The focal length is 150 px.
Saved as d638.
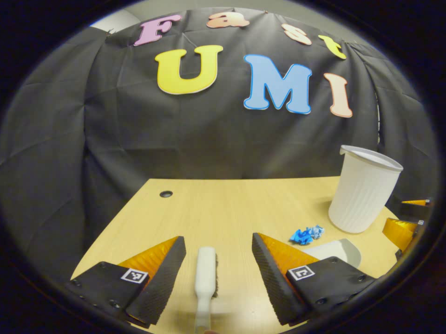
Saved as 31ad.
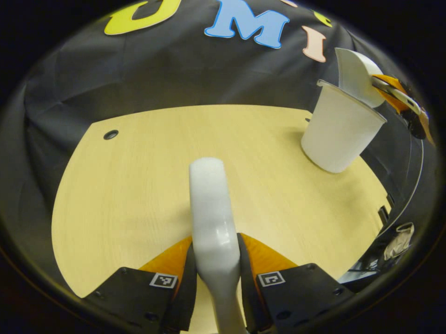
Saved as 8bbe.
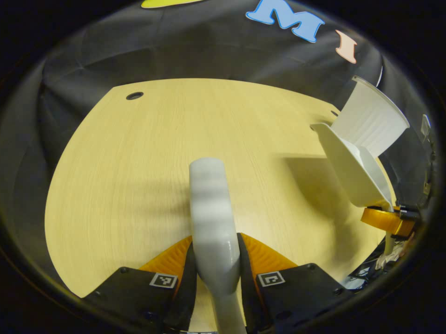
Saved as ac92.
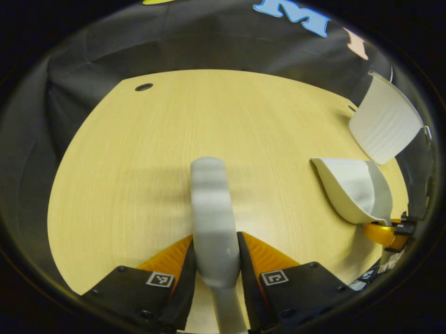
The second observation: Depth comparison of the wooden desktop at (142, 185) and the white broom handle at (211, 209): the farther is the wooden desktop.
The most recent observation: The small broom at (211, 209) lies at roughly 12.6 centimeters from the camera.
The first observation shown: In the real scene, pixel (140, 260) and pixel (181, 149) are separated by 51.5 centimeters, point to point.
